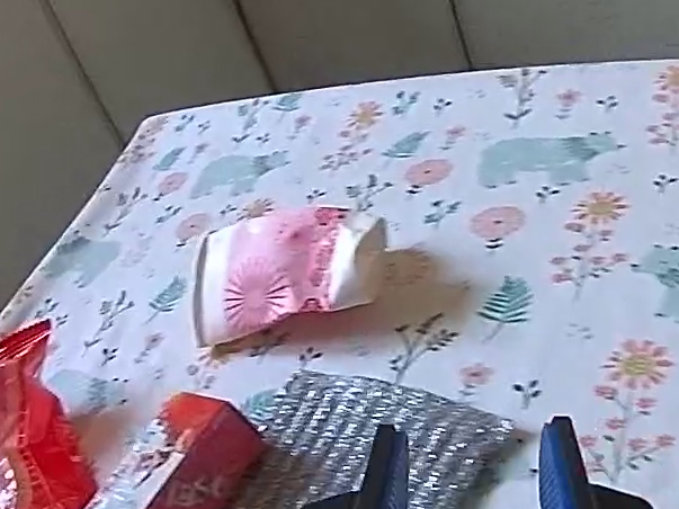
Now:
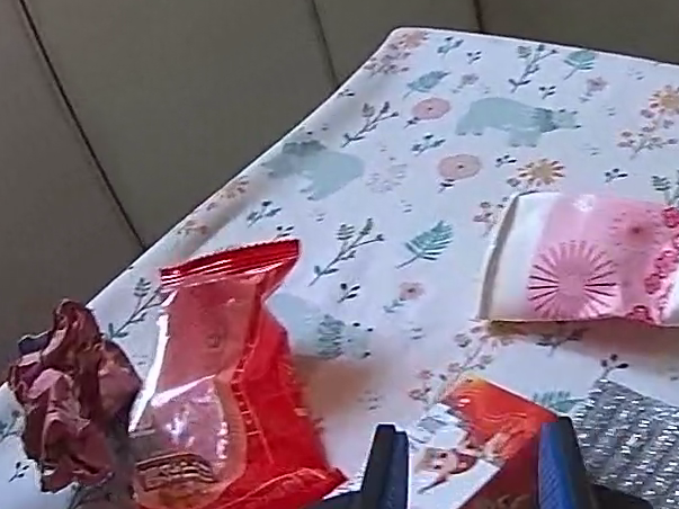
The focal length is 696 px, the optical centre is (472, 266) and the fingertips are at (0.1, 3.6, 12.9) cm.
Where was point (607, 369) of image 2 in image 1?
[304, 362]
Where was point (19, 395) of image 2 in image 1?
out of view
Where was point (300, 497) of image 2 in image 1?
out of view
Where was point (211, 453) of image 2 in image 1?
out of view
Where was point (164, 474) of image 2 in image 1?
out of view
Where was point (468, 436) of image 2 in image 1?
[168, 437]
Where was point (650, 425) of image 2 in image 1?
[332, 397]
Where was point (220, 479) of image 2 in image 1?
out of view
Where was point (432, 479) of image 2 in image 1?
[142, 476]
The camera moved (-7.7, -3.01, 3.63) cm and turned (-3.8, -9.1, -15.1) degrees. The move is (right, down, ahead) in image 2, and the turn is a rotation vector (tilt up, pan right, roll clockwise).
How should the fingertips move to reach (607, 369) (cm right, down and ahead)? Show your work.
In image 1: (304, 362)
Lens distortion: small
Without the rotation = (304, 362) rotated by (3.8, 9.1, 15.1) degrees = (404, 283)
Shift in x = 404 − 607 = -203 px
Pixels from centre = 404 − 472 = -68 px
Depth = (focal length × move right − pixels from centre × move ahead) ÷ shift = (696 × (-7.7) − (-68) × 3.63) ÷ (-203) = (-5359.2 − (-246.84)) ÷ (-203) = -5112.36 ÷ (-203) = 25.2 cm
Right of the camera = (x − centre x) × depth ÷ focal length = (607 − 472) × 25.2 ÷ 696 = 4.9 cm
Down from the camera = (y − centre y) × depth ÷ focal length = (369 − 266) × 25.2 ÷ 696 = 3.7 cm
Offset = (right, down, depth) − fingertips = (4.9, 3.7, 25.2) − (0.1, 3.6, 12.9) = (4.8, 0.1, 12.3) cm
Between the fingers? no
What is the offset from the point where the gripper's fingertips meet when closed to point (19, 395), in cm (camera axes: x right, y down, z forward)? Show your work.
In image 1: out of view, so can't triangulate
Estimated depth ≈ 20.5 cm
Right of the camera ≈ -16.0 cm
Down from the camera ≈ 4.6 cm
Offset = (right, down, depth) − fingertips = (-16.0, 4.6, 20.5) − (0.1, 3.6, 12.9) = (-16.1, 1.0, 7.6) cm
Between the fingers? no
